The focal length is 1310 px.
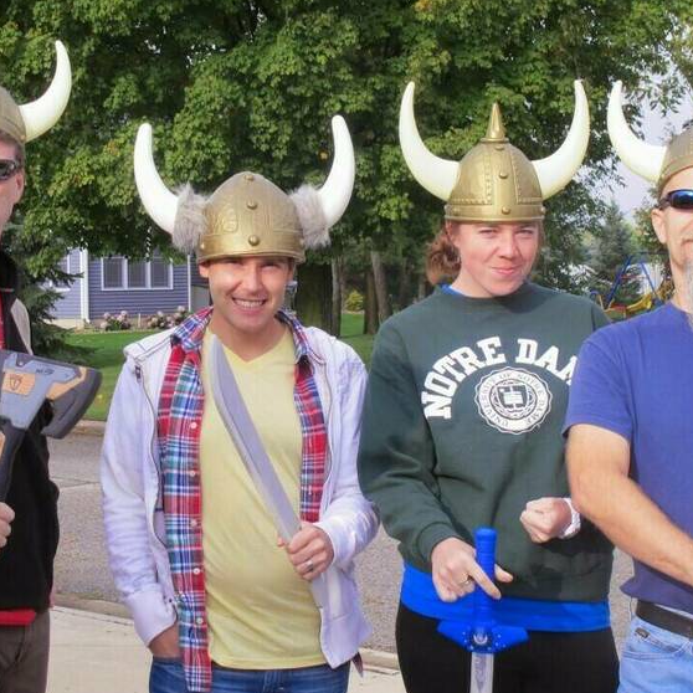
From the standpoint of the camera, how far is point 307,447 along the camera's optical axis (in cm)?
320

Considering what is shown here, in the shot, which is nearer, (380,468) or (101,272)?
(380,468)

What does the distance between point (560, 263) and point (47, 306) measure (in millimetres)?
17555

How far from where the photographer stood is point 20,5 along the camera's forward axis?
2039 cm

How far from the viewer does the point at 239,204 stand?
10.8 feet

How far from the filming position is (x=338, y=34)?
60.0 ft

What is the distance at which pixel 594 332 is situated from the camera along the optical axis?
9.86 feet

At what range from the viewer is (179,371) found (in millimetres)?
3231

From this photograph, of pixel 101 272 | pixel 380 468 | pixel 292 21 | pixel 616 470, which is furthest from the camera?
pixel 101 272

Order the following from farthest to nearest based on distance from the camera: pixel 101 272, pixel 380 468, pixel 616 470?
pixel 101 272 → pixel 380 468 → pixel 616 470

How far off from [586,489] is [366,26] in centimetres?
1700

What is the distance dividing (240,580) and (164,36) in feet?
57.8

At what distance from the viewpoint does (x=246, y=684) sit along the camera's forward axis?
312cm

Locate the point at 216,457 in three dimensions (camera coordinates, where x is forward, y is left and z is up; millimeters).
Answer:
(3187, 315, -270)

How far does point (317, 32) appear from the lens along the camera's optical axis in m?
18.1

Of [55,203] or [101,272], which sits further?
[101,272]

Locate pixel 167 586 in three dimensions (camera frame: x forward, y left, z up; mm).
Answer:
(3167, 433, -580)

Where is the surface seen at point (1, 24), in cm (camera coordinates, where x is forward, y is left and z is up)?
(2070, 543, 508)

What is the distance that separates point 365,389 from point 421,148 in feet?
2.25

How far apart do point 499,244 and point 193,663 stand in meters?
1.27

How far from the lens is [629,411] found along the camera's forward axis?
2718 mm

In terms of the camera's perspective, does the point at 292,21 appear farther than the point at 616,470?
Yes

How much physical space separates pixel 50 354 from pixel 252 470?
22826 mm
